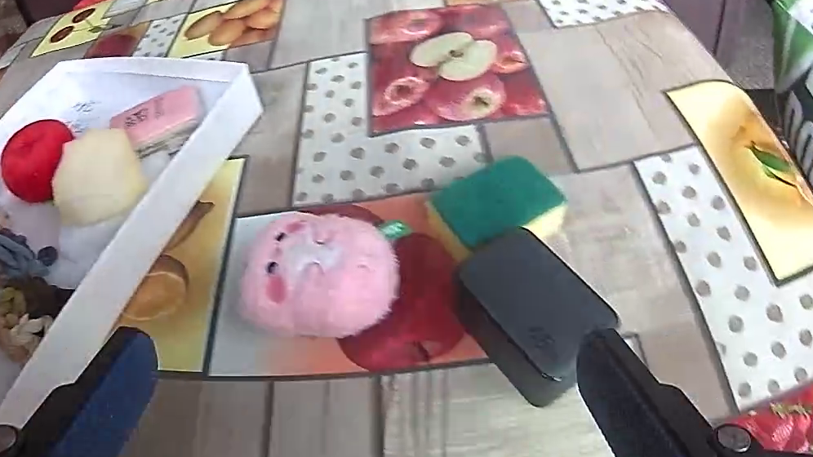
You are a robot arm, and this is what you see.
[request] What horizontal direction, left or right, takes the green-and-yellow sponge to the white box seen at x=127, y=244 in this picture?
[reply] left
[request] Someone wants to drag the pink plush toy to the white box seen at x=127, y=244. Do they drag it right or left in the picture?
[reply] left
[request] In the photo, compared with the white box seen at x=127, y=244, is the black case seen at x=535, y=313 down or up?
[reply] down
